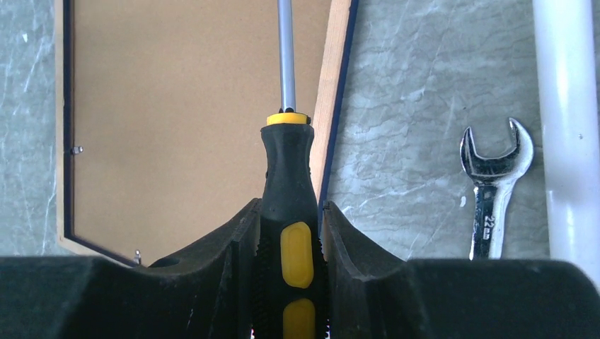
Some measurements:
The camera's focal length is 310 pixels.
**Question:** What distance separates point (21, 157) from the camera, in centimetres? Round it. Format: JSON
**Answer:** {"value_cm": 43}

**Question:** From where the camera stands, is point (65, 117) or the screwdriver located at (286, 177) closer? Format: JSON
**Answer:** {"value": "screwdriver located at (286, 177)"}

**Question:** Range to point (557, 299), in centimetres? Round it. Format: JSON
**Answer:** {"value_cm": 3}

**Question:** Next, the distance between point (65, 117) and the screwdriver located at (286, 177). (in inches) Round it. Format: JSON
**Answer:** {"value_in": 15}

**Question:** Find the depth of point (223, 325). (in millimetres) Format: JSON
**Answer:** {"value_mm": 76}

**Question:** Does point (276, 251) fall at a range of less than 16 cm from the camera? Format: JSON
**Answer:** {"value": true}

